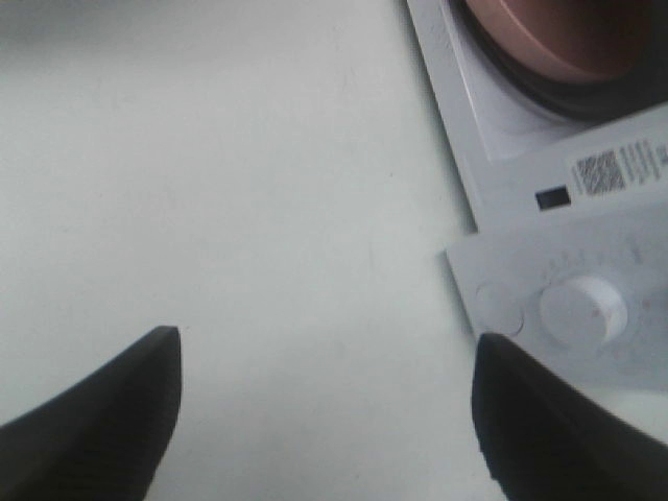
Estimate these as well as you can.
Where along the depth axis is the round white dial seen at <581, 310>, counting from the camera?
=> 267 mm
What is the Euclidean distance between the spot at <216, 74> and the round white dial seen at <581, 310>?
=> 240 mm
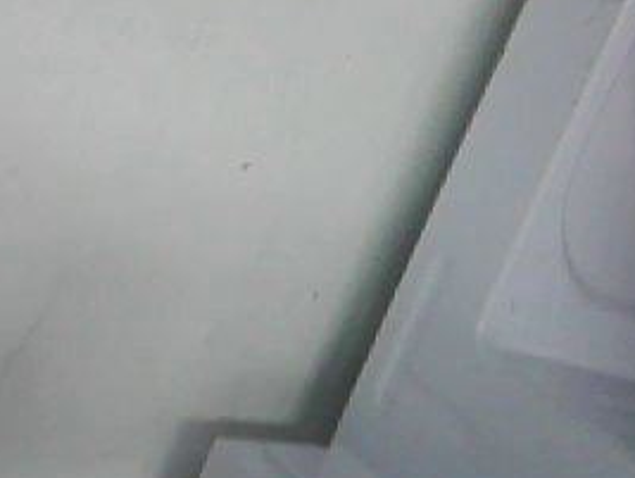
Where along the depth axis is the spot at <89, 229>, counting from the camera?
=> 253 mm
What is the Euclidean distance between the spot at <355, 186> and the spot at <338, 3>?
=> 47 mm
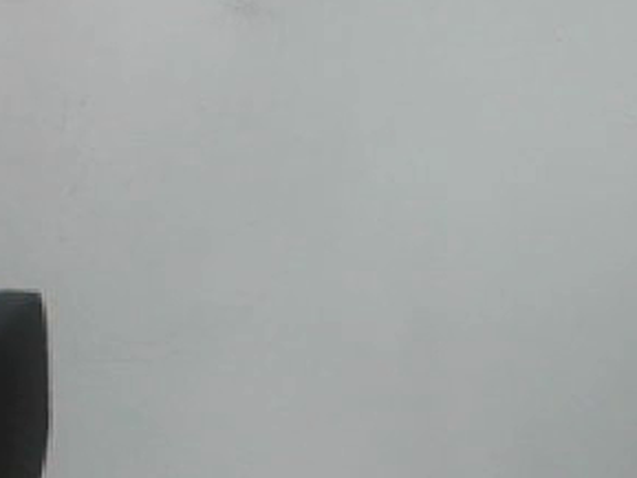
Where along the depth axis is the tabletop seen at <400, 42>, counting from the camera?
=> 480 mm
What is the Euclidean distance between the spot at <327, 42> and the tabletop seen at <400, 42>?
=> 32 mm
